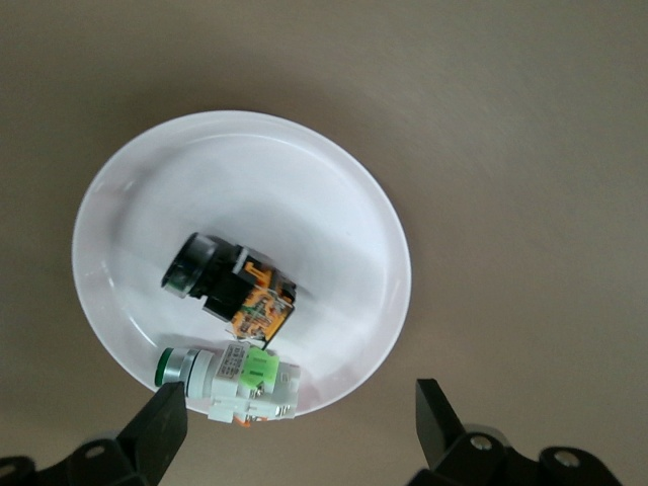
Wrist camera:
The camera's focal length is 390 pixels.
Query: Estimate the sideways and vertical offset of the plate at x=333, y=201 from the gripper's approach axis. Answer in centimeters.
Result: Right by 1.5 centimetres, up by 7.7 centimetres.
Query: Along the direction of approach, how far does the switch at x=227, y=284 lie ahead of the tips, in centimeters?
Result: ~4.0 centimetres.
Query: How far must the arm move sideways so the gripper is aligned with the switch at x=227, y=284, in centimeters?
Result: Left by 3.9 centimetres.
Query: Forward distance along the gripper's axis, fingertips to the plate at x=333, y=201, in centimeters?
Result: ~5.9 centimetres.
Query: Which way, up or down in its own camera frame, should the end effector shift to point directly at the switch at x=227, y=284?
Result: Up.
